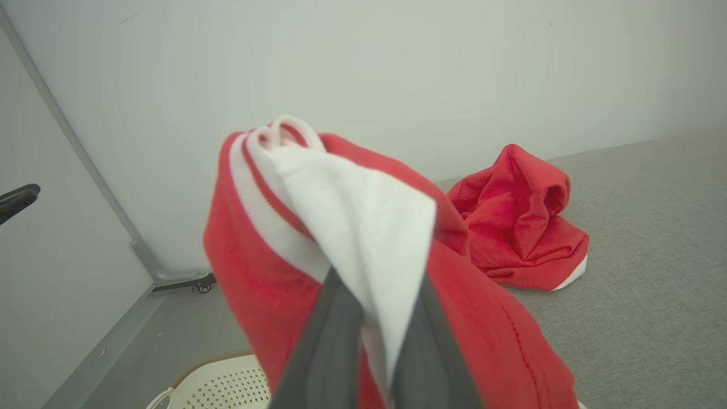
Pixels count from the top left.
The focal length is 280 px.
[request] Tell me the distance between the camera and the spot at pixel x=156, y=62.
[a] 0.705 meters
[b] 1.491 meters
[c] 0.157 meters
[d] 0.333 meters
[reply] [a] 0.705 meters
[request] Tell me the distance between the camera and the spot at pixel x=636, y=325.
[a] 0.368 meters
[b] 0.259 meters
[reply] [b] 0.259 meters
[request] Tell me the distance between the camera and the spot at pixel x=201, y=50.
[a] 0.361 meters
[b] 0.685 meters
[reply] [b] 0.685 meters
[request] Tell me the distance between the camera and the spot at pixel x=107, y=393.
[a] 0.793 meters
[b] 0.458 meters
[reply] [a] 0.793 meters
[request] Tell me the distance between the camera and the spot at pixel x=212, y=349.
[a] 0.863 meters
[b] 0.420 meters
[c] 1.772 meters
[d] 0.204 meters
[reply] [a] 0.863 meters
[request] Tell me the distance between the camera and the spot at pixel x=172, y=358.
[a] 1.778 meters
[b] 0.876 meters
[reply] [b] 0.876 meters
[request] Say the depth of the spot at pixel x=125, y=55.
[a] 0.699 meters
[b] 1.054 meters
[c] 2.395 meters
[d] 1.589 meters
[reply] [a] 0.699 meters
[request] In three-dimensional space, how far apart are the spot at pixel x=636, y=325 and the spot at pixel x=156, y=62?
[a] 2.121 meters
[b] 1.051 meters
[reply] [b] 1.051 meters
